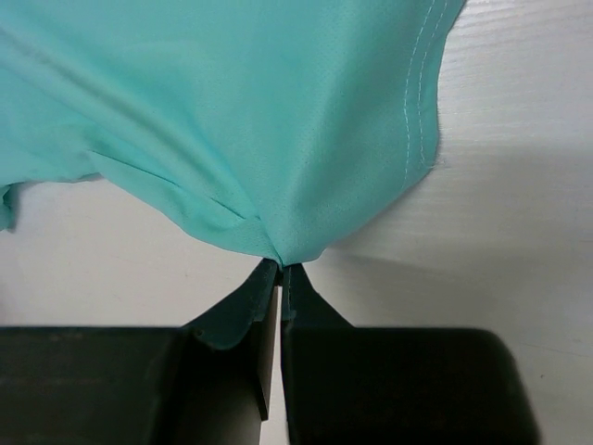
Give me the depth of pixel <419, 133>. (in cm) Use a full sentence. In camera coordinates, pixel <419, 133> has a depth of 15 centimetres.
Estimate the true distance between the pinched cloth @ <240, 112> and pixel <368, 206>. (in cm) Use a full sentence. The pinched cloth @ <240, 112> and pixel <368, 206> sit about 8 centimetres from each other.
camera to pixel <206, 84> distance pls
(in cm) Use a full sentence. Pixel <206, 84> appears at a camera distance of 18 centimetres.
